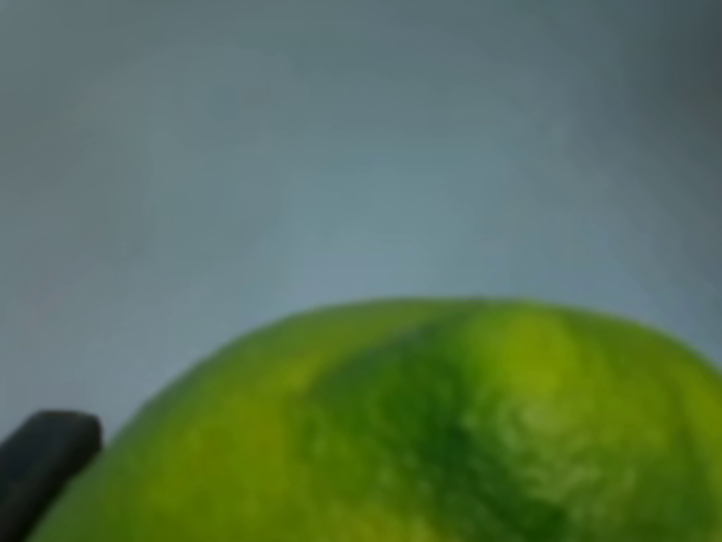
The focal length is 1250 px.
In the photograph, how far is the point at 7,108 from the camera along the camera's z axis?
17.3cm

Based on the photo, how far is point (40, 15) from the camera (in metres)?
0.17

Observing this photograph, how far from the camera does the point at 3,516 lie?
0.10 meters

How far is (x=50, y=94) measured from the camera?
0.18 m
